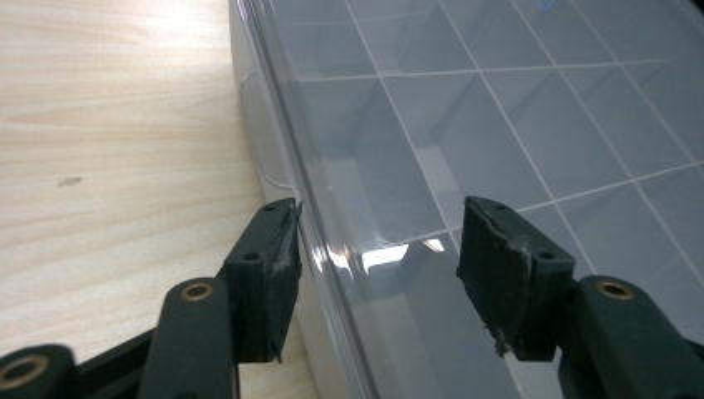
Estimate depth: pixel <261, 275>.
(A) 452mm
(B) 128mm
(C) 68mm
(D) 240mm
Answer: C
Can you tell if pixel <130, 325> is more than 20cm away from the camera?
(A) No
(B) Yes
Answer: A
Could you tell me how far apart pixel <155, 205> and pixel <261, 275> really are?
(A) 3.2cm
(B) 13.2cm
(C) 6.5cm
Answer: B
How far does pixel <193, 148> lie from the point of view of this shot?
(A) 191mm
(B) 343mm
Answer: A
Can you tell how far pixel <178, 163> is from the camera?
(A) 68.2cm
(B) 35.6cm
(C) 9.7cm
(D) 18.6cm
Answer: D
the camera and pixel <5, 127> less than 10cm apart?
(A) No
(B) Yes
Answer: A
